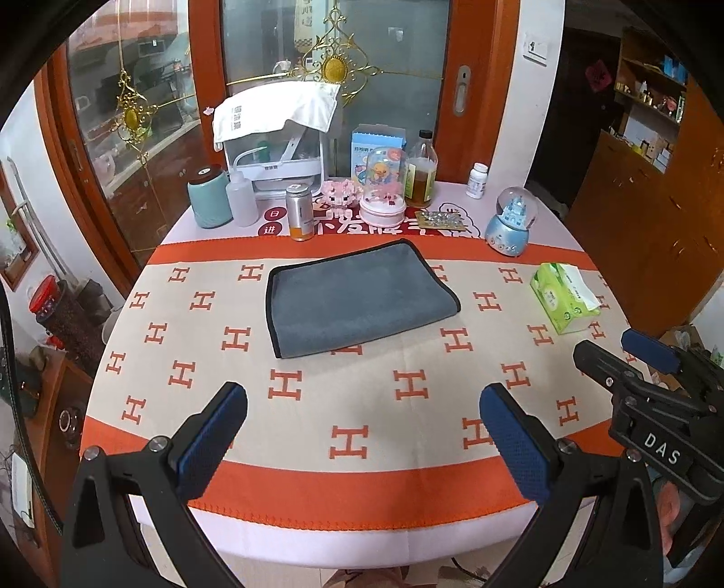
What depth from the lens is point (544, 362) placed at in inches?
15.56

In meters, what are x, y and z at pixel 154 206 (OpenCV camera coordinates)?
(-0.838, -0.407, 0.851)

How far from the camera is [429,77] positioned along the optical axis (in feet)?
1.834

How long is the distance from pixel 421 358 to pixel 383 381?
0.069 m

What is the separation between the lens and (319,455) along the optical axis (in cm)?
31.1

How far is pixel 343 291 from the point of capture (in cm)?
46.6

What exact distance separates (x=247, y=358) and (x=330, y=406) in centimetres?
14.7

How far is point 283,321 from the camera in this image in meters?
0.413

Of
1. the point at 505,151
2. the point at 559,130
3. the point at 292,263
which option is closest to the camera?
the point at 292,263

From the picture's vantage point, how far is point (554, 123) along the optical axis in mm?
2100

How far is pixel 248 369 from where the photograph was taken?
380 millimetres

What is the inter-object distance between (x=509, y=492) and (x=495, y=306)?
0.321m

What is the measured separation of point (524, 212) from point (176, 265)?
76.6cm

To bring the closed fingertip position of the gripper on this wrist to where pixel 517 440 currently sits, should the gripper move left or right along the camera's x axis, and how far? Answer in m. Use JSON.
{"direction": "right", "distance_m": 0.056}

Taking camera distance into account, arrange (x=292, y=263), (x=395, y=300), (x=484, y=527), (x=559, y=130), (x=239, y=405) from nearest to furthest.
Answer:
(x=239, y=405) → (x=484, y=527) → (x=395, y=300) → (x=292, y=263) → (x=559, y=130)

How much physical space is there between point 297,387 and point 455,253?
0.409 metres

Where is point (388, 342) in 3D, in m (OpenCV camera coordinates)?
(0.042, 0.054, 0.419)

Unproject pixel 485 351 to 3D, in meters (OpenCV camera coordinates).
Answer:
(0.200, 0.072, 0.410)

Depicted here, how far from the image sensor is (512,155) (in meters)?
0.703

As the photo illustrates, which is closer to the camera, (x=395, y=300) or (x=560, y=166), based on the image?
(x=395, y=300)

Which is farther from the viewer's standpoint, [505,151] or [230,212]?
[505,151]

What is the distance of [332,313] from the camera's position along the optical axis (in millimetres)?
432

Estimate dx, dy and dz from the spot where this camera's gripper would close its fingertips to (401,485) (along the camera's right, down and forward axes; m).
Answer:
(0.050, 0.183, 0.158)

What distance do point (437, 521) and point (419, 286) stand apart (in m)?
0.364

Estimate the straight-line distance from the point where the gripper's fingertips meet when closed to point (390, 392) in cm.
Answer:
25.6

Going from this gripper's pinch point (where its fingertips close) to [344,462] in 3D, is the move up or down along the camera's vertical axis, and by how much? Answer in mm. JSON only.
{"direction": "down", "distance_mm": 158}
